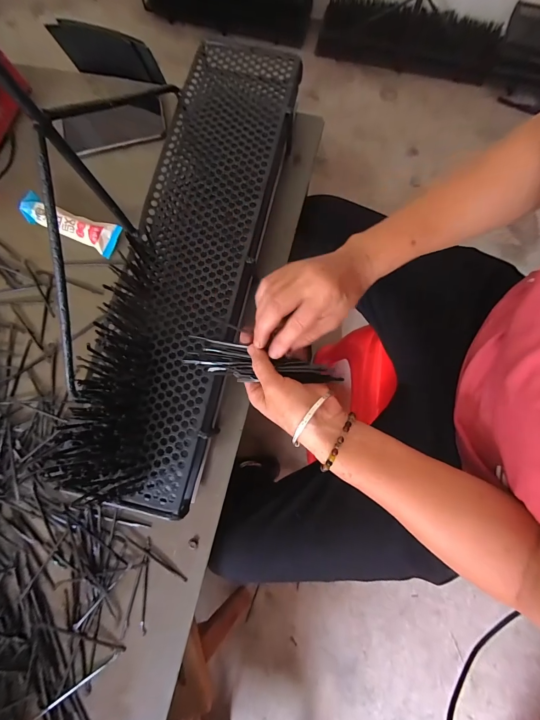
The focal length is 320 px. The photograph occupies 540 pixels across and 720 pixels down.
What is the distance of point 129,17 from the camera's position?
1.272 m

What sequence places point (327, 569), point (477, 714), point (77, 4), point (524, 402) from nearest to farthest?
point (524, 402), point (327, 569), point (477, 714), point (77, 4)

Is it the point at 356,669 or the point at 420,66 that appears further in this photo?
the point at 420,66

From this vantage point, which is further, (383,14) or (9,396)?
(383,14)

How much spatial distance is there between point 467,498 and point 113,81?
0.773 meters

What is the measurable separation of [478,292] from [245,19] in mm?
1512

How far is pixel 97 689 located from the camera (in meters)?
0.389

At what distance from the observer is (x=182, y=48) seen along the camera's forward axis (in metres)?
1.251

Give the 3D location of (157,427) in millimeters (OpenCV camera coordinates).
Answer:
(-125, 75, 358)

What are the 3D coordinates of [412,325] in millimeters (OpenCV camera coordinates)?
(194, -47, 438)

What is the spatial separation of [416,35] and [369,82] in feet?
0.614

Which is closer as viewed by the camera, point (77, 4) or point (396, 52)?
point (396, 52)

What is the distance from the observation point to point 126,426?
353 millimetres

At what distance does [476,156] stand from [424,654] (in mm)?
1570

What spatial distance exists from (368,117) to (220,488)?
54.78 inches

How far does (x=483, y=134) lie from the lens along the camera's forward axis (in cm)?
113.6

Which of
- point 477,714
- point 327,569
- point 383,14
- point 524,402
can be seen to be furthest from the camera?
point 383,14

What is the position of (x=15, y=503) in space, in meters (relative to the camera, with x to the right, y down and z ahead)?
(-0.330, 0.186, 0.418)

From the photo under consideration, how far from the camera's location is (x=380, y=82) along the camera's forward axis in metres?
1.203

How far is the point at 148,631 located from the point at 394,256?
1.738ft

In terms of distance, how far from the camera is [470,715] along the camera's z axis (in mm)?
846

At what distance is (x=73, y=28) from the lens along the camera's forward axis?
48.6 centimetres

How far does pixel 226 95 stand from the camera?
1.420ft
